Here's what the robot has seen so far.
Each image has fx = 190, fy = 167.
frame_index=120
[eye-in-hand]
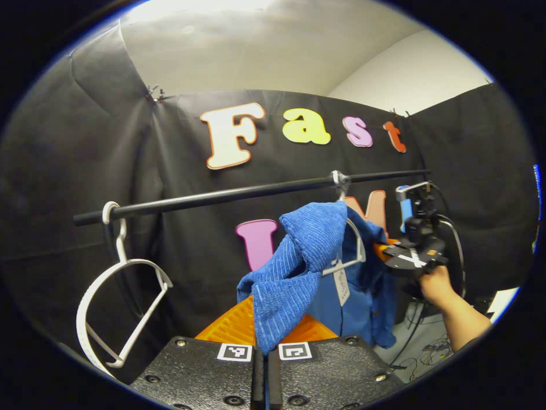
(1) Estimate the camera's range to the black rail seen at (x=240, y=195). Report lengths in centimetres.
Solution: 23 centimetres
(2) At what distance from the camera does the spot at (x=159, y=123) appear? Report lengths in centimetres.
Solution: 62 centimetres
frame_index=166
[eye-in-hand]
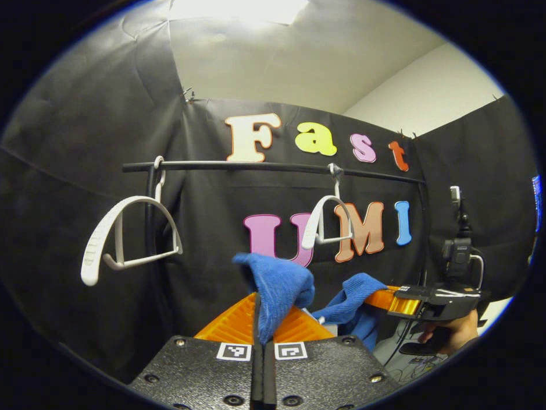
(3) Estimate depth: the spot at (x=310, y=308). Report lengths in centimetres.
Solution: 68 centimetres
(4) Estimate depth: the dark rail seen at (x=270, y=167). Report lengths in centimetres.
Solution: 33 centimetres
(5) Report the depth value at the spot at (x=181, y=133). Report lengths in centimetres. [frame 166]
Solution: 72 centimetres
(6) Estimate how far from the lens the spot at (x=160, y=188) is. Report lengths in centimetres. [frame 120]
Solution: 55 centimetres
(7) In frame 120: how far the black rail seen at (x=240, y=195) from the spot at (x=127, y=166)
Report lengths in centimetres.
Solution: 41 centimetres
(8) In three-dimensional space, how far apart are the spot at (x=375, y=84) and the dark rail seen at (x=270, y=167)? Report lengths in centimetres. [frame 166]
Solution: 232 centimetres
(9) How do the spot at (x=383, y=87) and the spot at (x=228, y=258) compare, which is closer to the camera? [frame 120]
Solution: the spot at (x=228, y=258)
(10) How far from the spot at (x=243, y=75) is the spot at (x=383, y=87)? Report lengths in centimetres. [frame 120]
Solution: 144 centimetres
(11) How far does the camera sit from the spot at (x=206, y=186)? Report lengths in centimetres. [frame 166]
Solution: 71 centimetres
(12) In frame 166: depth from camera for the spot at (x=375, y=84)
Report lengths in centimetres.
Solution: 150 centimetres
